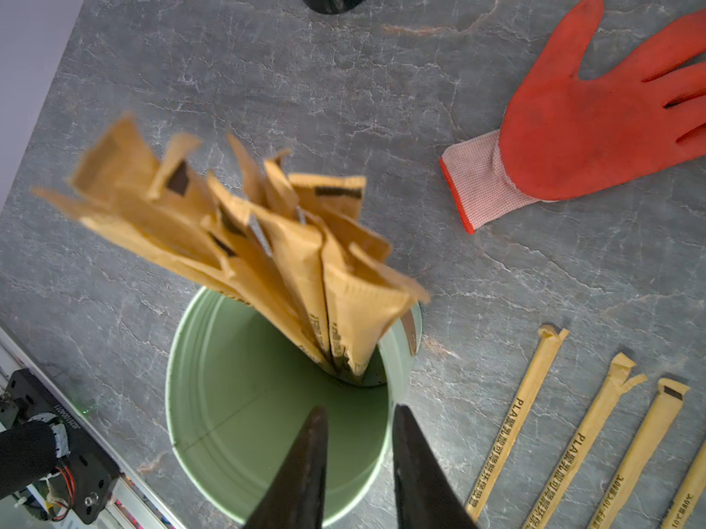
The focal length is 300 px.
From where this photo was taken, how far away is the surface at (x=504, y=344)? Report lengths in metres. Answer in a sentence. The distance from the camera to the surface at (x=504, y=344) is 0.239 m.
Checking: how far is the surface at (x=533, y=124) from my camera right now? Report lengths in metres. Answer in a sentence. The estimated depth of the surface at (x=533, y=124) from the camera is 0.225 m.
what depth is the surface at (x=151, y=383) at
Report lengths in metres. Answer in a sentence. The distance from the camera to the surface at (x=151, y=383) is 0.337 m.
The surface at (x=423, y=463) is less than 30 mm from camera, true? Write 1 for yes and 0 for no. 0
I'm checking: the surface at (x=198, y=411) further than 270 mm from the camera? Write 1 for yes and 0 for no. 0
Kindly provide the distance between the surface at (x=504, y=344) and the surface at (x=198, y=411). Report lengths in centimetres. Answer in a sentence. Measured in 3D, the distance from the surface at (x=504, y=344) to the surface at (x=198, y=411) is 21.7 cm.
